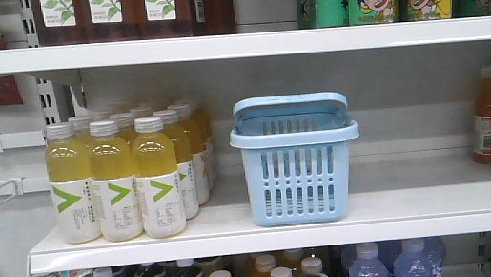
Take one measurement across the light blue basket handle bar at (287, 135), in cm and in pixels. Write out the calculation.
Real size: about 19.1 cm
Opposite edges: (230, 140), (358, 131)
Size in the image = sqrt((358 - 230)^2 + (140 - 131)^2) = 128 px
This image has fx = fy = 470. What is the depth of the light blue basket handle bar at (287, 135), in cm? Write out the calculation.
Distance = focal length * real size / size in the image = 470 * 19.1 / 128 = 70.1 cm
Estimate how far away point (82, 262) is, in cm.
72.8
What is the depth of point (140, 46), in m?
0.636
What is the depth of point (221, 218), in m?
0.807
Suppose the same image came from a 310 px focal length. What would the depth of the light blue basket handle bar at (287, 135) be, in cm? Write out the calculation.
Distance = focal length * real size / size in the image = 310 * 19.1 / 128 = 46.3 cm
